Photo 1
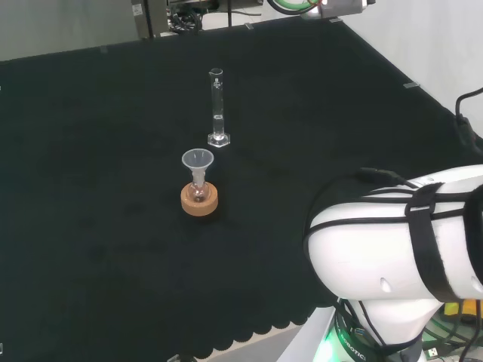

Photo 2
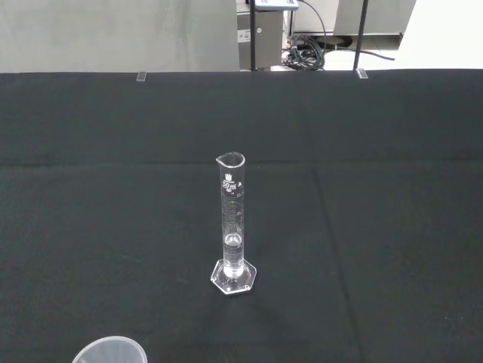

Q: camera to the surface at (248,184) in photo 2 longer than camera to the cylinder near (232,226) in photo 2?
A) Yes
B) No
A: A
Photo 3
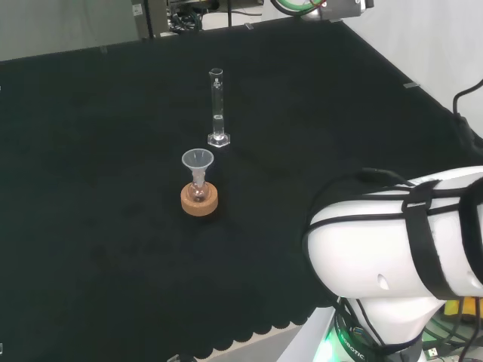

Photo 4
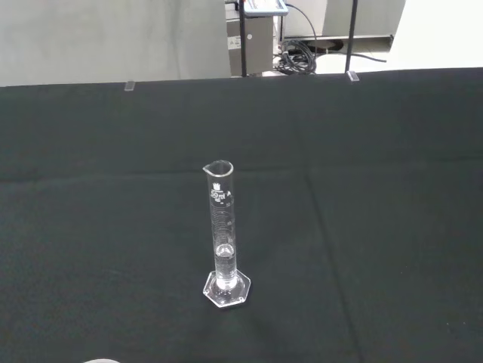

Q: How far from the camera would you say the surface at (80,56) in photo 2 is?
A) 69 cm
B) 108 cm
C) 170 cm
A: C
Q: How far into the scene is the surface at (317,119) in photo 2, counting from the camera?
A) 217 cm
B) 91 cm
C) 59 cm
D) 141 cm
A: B
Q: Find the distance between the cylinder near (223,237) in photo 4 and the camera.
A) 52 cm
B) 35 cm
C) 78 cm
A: A
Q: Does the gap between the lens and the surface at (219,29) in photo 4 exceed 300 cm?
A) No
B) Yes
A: A
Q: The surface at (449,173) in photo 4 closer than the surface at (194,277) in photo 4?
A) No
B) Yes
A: A
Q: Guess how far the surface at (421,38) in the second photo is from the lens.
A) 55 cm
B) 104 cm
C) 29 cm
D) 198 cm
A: D
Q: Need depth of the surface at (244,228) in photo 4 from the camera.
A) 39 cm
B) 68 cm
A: B
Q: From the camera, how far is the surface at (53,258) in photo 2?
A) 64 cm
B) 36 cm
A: A
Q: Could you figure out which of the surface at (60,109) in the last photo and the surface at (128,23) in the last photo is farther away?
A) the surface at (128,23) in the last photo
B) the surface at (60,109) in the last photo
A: A
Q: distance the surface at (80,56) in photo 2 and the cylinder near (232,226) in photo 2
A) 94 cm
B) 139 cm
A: B
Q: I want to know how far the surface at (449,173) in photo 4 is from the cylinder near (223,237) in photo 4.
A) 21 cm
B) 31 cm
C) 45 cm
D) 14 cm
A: C
